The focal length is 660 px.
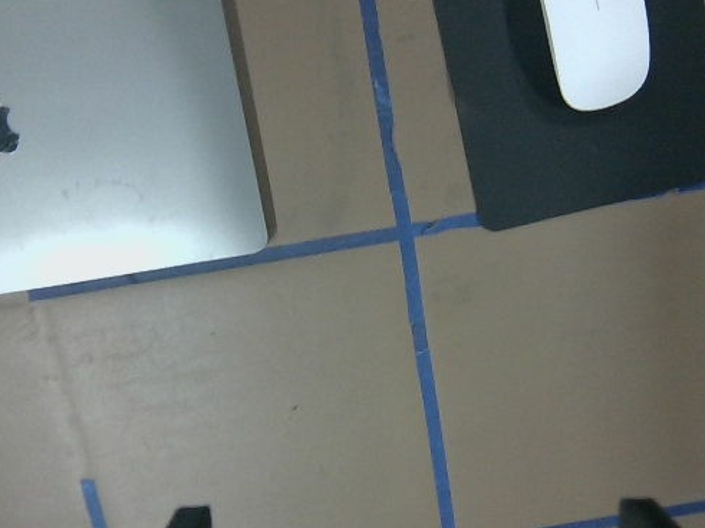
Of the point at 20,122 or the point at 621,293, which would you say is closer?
the point at 20,122

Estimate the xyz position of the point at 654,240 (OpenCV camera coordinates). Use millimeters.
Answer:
(203, -16, 442)

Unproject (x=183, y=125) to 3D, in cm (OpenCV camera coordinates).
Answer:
(-10.5, -8.6, 41.6)

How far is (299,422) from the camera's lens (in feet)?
1.518

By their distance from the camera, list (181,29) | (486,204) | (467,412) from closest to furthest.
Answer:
(181,29), (486,204), (467,412)

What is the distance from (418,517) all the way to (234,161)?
0.932 feet

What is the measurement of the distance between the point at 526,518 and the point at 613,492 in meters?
0.067

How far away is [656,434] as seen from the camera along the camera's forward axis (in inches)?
18.57

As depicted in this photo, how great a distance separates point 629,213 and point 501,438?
0.588 feet

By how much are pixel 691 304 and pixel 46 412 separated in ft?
1.473

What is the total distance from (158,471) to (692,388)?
1.255ft

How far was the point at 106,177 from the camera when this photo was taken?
0.421 m

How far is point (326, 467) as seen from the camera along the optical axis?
47.0cm

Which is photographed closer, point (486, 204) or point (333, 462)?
point (486, 204)

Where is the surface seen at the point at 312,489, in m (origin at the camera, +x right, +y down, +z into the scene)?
(-0.029, 0.162, 0.473)

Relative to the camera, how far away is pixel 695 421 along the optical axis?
1.543 feet

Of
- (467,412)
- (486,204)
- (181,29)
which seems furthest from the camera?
(467,412)

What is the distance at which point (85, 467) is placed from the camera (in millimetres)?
466

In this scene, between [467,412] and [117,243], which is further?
[467,412]

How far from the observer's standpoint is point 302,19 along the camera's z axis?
40.8 cm

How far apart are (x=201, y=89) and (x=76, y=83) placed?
75 mm

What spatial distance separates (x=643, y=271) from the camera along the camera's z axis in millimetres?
446

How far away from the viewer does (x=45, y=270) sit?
432 millimetres
